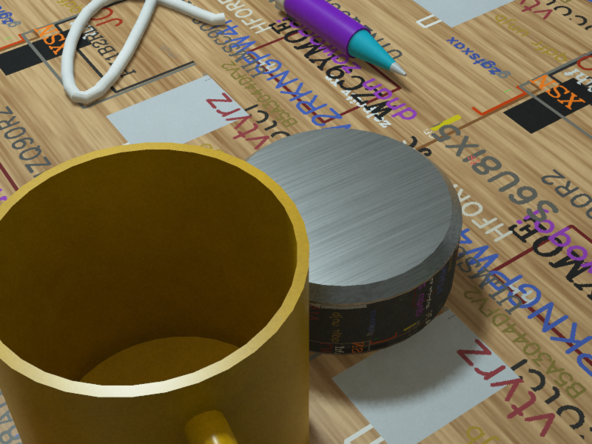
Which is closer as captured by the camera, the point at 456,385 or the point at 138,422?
the point at 138,422

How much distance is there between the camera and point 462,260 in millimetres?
351

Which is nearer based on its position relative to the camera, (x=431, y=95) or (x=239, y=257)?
(x=239, y=257)

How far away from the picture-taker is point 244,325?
0.307 m

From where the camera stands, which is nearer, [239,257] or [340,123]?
[239,257]

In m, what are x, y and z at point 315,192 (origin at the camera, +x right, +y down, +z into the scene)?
(0.007, -0.010, 0.326)

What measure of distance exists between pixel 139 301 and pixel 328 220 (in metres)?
0.068

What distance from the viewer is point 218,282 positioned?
0.976 ft

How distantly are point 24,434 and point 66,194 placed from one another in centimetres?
6.6

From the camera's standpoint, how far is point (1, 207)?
0.246 m

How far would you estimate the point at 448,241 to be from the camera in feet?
1.021

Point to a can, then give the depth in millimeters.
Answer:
[368, 234], 312 millimeters

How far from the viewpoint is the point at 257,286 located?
11.28 inches

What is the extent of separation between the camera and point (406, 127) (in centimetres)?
40.4

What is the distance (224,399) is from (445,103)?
23.5cm

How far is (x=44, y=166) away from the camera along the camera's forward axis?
389mm

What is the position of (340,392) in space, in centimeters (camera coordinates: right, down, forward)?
(1.5, 5.6, 31.0)

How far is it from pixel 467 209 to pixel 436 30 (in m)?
0.122
